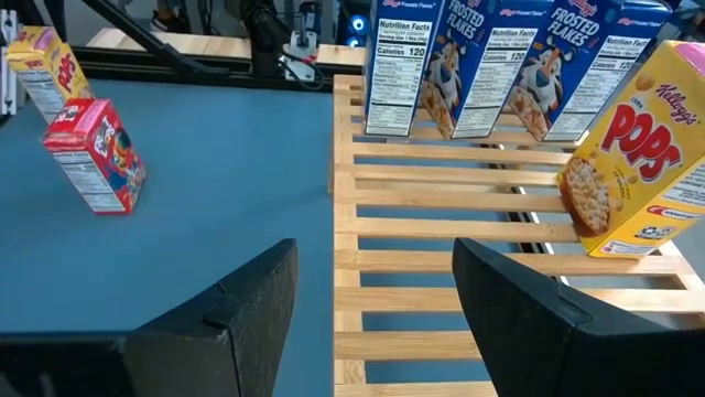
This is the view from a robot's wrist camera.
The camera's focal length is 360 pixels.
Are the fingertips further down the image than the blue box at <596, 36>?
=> yes
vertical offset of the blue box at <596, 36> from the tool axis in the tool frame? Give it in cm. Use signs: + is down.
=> -7.6
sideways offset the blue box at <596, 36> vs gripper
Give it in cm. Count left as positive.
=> -17.5
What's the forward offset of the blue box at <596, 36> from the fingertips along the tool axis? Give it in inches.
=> 7.7
